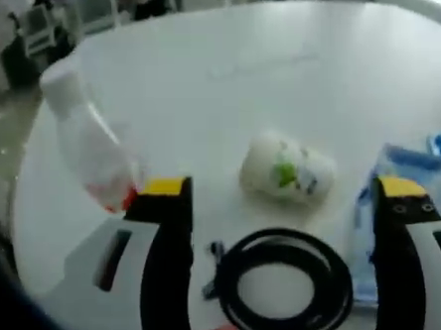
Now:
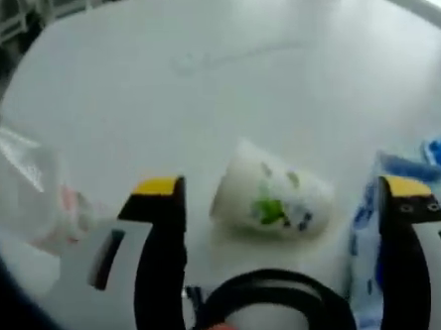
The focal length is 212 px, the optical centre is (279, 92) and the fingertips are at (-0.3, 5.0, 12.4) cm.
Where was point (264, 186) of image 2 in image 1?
[281, 155]
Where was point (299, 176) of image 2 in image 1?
[309, 152]
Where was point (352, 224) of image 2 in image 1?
[356, 201]
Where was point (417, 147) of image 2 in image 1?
[423, 139]
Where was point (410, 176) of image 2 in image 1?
[412, 167]
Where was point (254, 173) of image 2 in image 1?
[274, 147]
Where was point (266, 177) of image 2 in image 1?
[283, 149]
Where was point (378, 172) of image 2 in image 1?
[383, 161]
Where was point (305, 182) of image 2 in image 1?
[313, 156]
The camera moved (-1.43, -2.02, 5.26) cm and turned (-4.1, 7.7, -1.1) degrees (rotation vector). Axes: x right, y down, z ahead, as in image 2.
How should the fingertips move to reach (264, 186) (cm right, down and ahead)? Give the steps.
In image 1: (281, 155)
Lens distortion: too large to triangulate
Estimated depth ≈ 13.0 cm
Right of the camera ≈ -1.0 cm
Down from the camera ≈ 6.3 cm
Offset = (right, down, depth) − fingertips = (-1.0, 6.3, 13.0) − (-0.3, 5.0, 12.4) = (-0.7, 1.3, 0.6) cm
Between the fingers? maybe
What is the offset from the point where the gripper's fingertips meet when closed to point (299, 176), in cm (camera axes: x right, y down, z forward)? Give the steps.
In image 1: (309, 152)
Lens distortion: too large to triangulate
Estimated depth ≈ 14.7 cm
Right of the camera ≈ 1.4 cm
Down from the camera ≈ 6.3 cm
Offset = (right, down, depth) − fingertips = (1.4, 6.3, 14.7) − (-0.3, 5.0, 12.4) = (1.7, 1.3, 2.3) cm
Between the fingers? no
